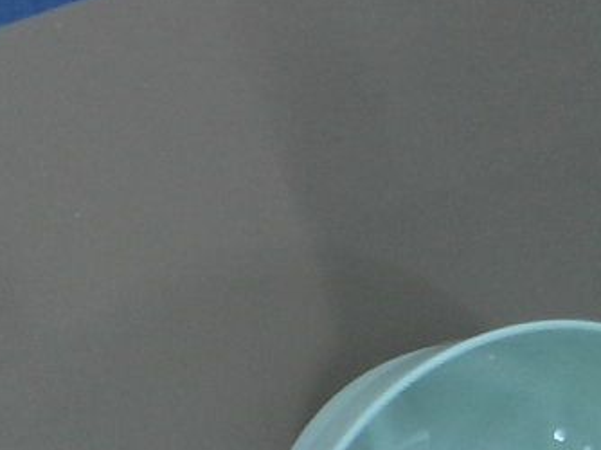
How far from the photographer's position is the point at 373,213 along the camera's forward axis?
221 millimetres

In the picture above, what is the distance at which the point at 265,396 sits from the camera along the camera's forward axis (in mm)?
218

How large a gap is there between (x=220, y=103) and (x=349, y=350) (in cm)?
7.3

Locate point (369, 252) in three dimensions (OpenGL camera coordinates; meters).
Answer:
(0.018, -0.007, -0.221)

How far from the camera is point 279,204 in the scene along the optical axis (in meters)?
0.217

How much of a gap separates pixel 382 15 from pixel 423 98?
2.4cm

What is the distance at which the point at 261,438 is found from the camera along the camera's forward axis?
8.58 inches

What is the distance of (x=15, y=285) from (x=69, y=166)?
0.033m

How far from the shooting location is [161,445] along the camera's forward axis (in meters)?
0.214

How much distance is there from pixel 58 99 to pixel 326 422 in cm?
10.6

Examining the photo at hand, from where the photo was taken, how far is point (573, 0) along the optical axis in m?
0.229

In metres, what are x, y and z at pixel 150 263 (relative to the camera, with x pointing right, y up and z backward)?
(-0.039, -0.010, -0.212)

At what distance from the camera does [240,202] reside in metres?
0.216

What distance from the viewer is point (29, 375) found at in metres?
0.208

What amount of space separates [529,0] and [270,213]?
9.0 cm

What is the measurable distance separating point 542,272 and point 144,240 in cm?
10.6

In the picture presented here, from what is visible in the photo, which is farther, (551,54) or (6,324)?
(551,54)

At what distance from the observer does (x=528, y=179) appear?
0.747ft

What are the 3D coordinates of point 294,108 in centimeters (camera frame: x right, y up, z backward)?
(-0.2, 3.0, -21.7)

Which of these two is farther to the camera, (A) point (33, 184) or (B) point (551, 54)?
(B) point (551, 54)
